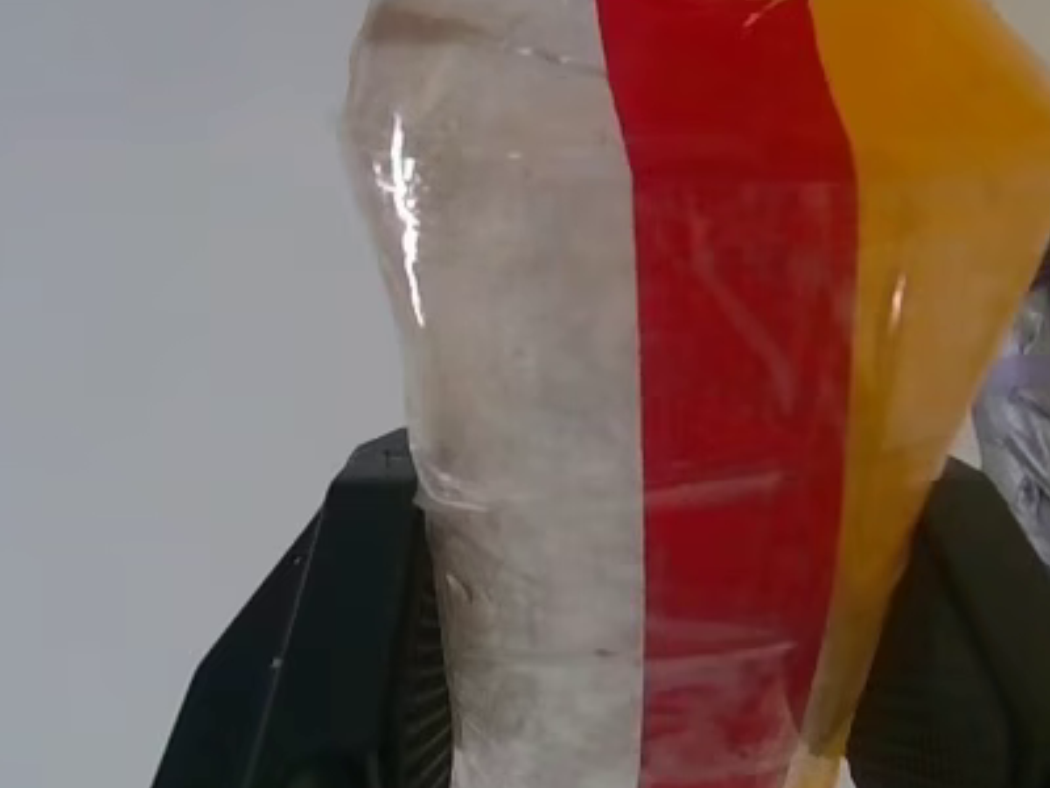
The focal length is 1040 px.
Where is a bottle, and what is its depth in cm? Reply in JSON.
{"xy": [678, 384], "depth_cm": 6.4}
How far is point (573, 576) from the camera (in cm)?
7.2
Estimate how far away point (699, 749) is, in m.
0.080
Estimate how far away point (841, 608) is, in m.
0.072
